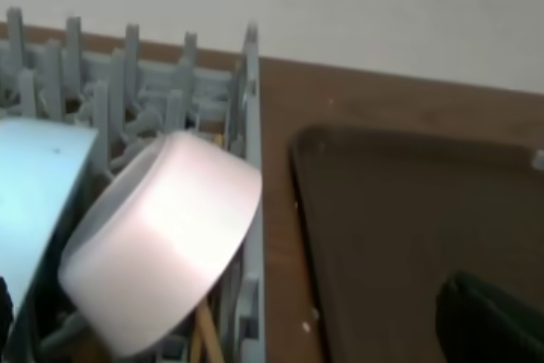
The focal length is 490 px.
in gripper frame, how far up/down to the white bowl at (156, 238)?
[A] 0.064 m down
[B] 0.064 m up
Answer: A
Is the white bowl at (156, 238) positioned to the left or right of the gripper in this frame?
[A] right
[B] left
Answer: B
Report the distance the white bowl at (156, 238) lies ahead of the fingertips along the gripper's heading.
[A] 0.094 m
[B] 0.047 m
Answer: A
